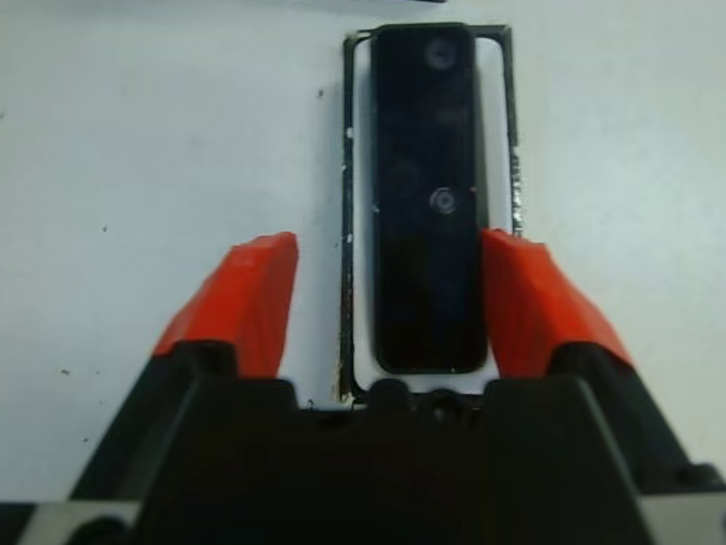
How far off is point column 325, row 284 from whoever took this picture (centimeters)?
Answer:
Looks like 13.7 centimetres.
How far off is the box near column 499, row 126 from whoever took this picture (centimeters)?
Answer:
Looks like 11.9 centimetres.
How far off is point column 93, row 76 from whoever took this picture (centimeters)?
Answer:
Looks like 15.6 centimetres.
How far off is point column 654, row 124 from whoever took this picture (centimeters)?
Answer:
Looks like 13.3 centimetres.
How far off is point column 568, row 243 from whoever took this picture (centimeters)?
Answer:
Looks like 13.1 centimetres.
